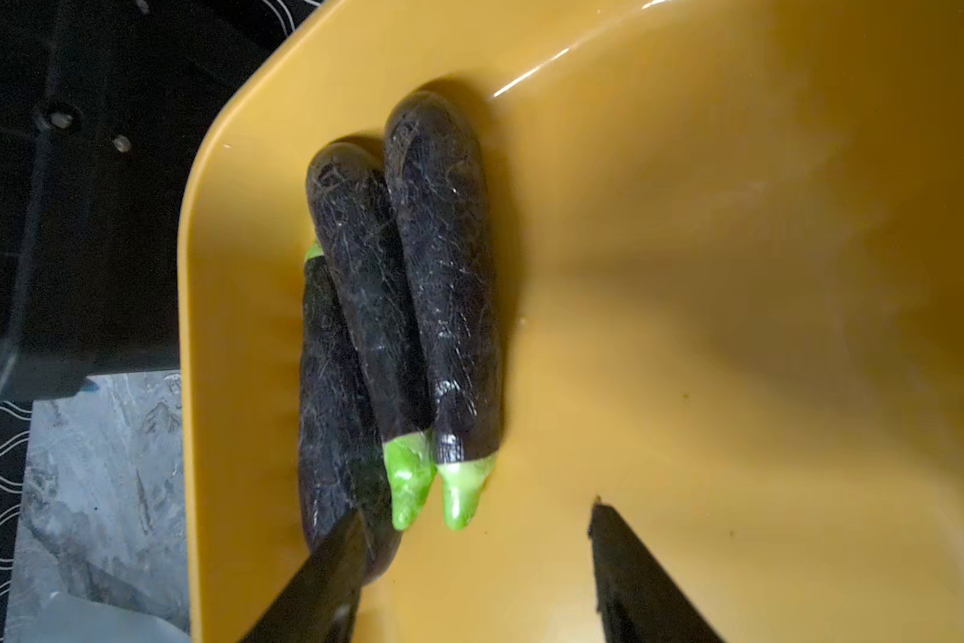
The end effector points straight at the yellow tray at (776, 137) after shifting 0.089 m to the right and 0.075 m up.
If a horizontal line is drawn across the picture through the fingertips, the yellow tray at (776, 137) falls above it.
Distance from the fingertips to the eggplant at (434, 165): 0.105 m.
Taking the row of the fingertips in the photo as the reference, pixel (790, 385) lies above it.
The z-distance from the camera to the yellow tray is 0.122 m.
